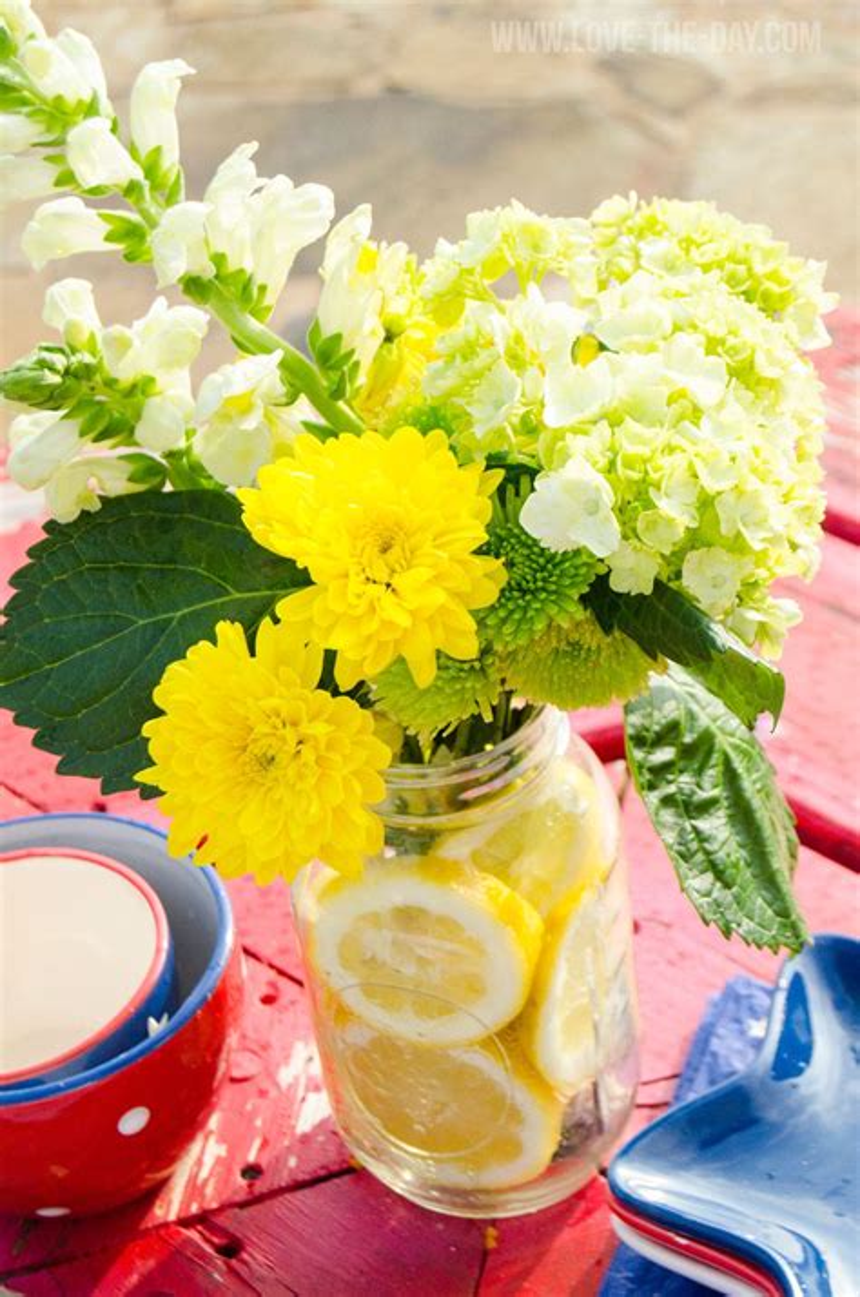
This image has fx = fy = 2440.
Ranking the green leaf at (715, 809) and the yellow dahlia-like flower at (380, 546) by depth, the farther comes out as the green leaf.
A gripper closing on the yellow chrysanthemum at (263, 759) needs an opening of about 7 cm.
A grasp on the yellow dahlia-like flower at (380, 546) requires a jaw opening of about 6 cm.
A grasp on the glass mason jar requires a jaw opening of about 10 cm.
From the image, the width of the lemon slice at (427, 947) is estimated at 7 cm.
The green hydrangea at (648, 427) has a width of 12 cm.
